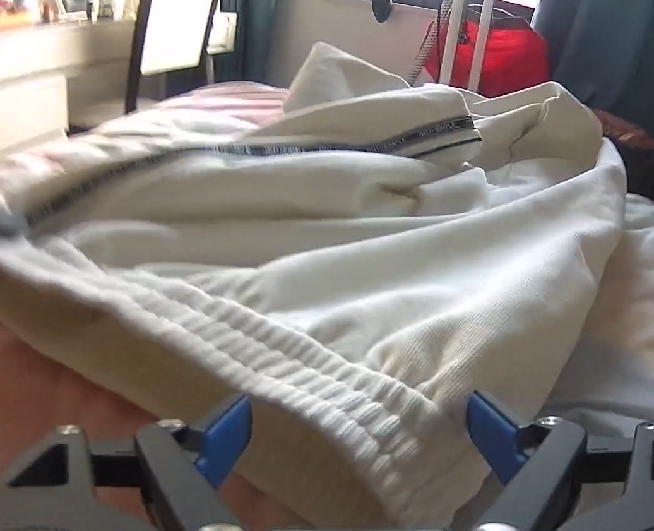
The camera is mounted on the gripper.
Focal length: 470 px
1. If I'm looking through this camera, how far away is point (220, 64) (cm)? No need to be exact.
187 centimetres from the camera.
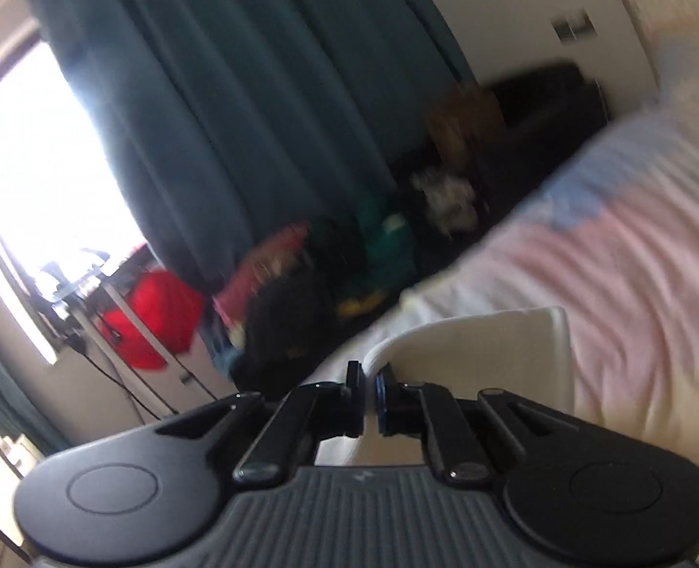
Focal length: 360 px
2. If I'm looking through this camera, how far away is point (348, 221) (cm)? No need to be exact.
113 centimetres from the camera.
